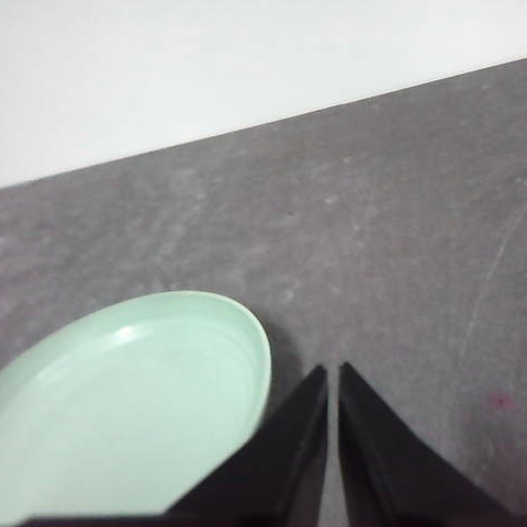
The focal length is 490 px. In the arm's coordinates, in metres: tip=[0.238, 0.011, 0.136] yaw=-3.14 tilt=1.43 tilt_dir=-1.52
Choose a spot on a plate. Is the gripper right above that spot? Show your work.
Plate: at (122, 408)
Spot straight below the gripper: below the picture
Offset right in the picture ≈ -0.166 m
Offset up in the picture ≈ 0.127 m
Picture right, in the arm's axes = (cos(yaw), sin(yaw)) = (cos(-3.14), sin(-3.14)) = (-1.000, -0.002)
Picture up, in the arm's axes = (-sin(yaw), cos(yaw)) = (0.002, -1.000)
Move = offset right × picture right + offset up × picture up = -0.166 × (-1.000, -0.002) + 0.127 × (0.002, -1.000) = (0.166, -0.127) m
Goal = tip + move = (0.238, 0.011) + (0.166, -0.127) = (0.404, -0.116) m
Length of the move = √(0.166² + (-0.127)²) = 0.209 m
Lined up (within 0.02 m)? 0.209 ≥ 0.02, so no
